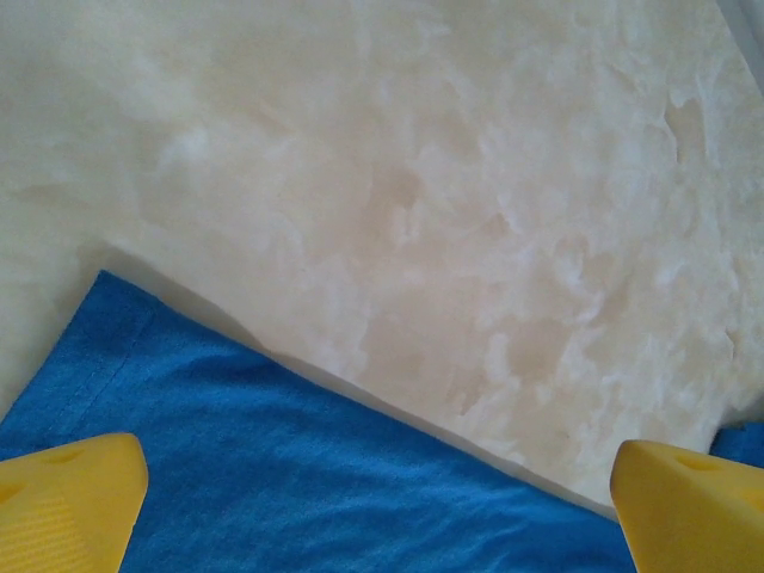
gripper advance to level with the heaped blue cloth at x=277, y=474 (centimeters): 5.9
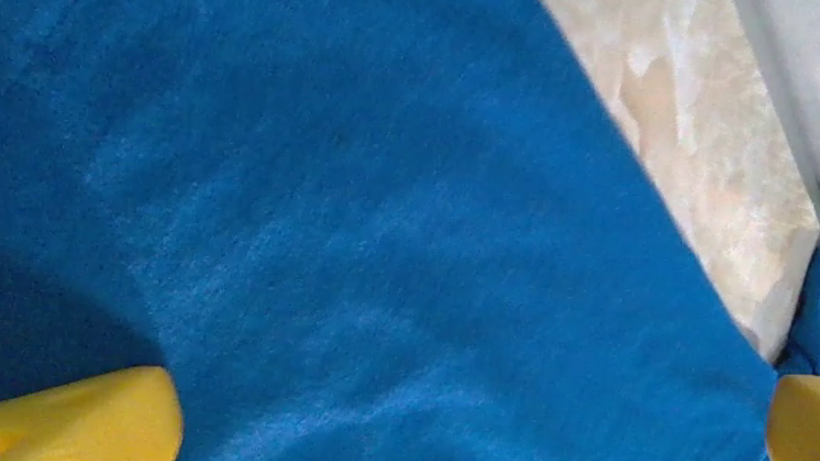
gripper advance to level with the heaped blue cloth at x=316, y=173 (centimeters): 2.7
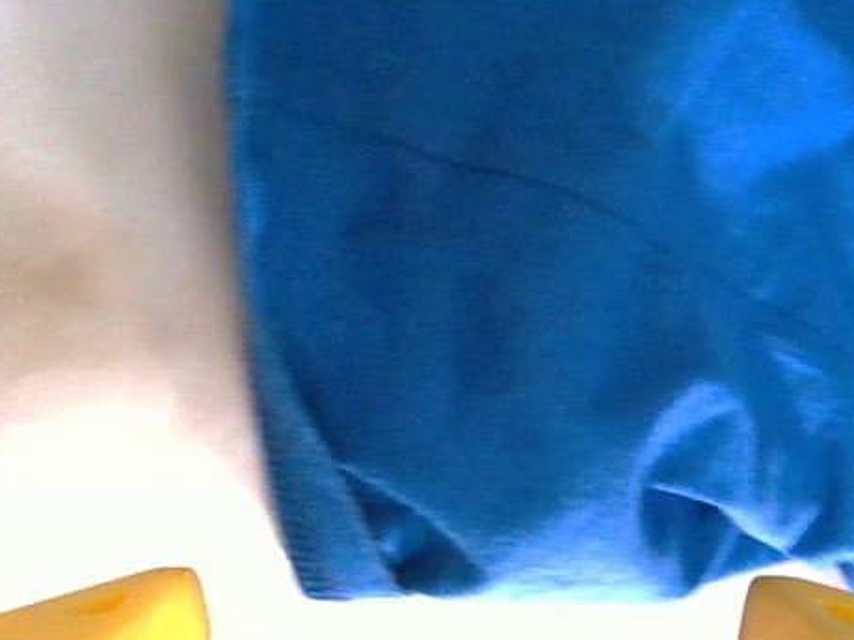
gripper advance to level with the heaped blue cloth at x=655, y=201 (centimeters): 8.5
